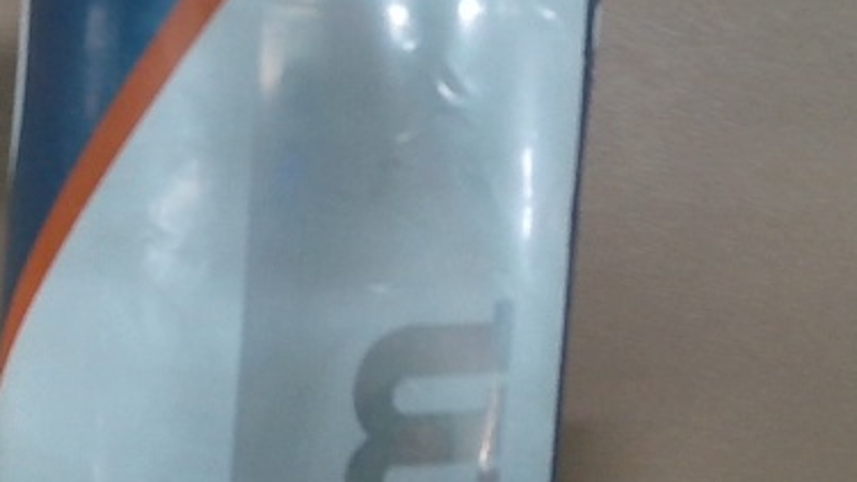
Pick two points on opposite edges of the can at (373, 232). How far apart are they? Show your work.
True size ≈ 6.2 cm
Endpoints: (12, 203), (572, 248)
Size in the image = √((572 - 12)² + (248 - 203)²) = 562 px
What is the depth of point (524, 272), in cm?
9.4
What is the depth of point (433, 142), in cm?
8.8
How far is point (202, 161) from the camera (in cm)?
8.5
